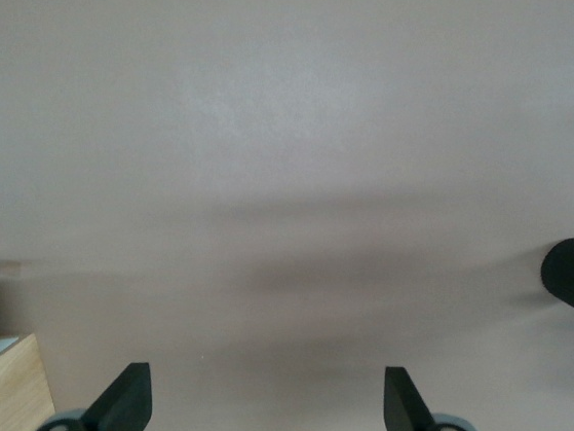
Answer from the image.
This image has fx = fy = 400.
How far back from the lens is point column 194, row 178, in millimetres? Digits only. 545
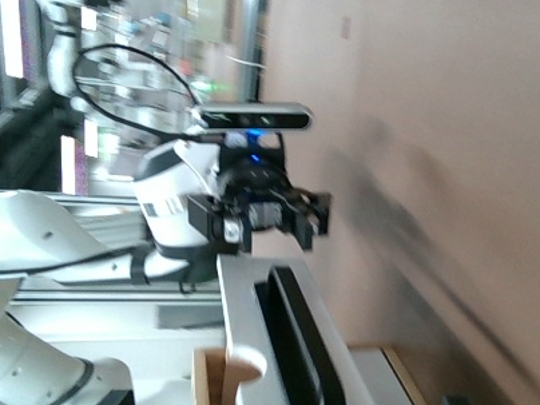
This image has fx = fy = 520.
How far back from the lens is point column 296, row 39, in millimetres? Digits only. 1045
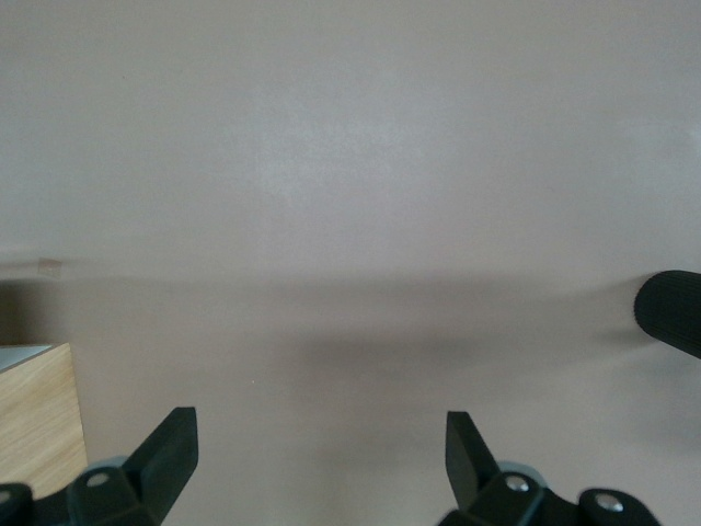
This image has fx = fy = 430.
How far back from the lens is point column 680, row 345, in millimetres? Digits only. 484
